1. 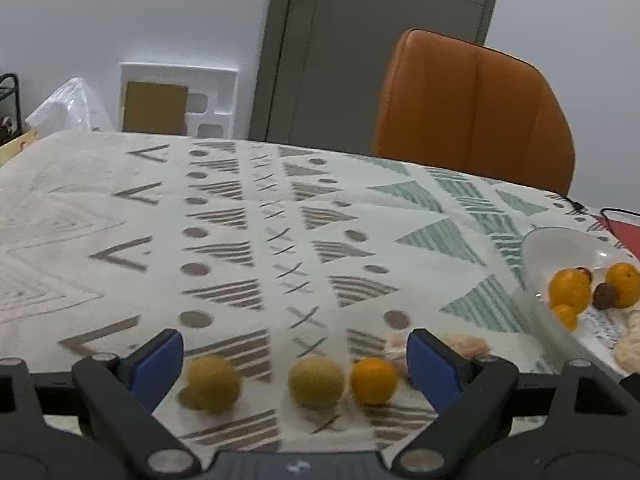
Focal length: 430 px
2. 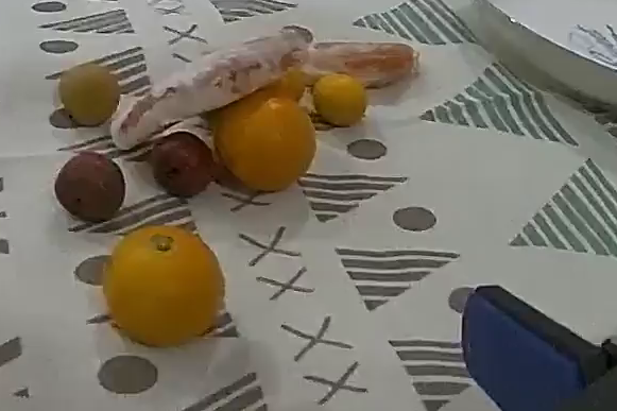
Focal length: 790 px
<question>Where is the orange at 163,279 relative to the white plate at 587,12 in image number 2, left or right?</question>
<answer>Left.</answer>
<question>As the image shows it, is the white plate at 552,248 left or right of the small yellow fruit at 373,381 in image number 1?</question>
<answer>Right.</answer>
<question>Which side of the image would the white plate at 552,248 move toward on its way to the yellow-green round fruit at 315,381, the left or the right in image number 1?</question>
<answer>Left.</answer>
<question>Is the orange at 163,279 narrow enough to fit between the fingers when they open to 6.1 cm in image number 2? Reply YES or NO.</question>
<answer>YES.</answer>
